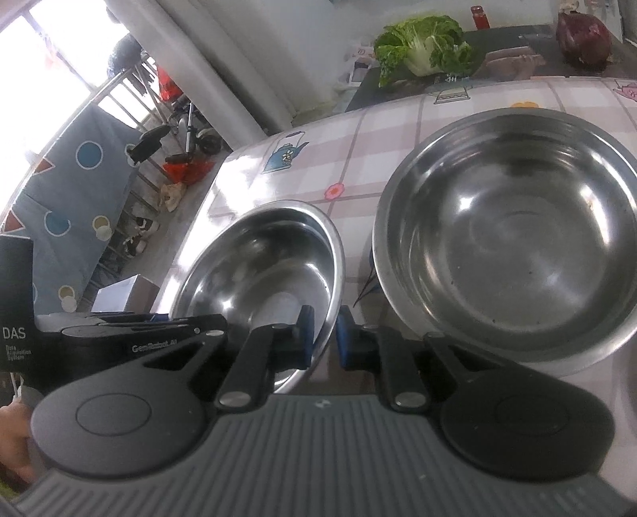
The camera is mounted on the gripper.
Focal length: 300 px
Pixel [244, 278] or the larger bowl seen at [514, 231]: which one is nearer the camera? Format: JSON
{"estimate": "larger bowl seen at [514, 231]"}

Pixel [225, 82] or the smaller bowl seen at [259, 275]: which one is nearer the camera? Format: JSON
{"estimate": "smaller bowl seen at [259, 275]"}

Pixel [413, 118] or pixel [201, 26]: which one is nearer the camera? Format: JSON
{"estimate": "pixel [413, 118]"}

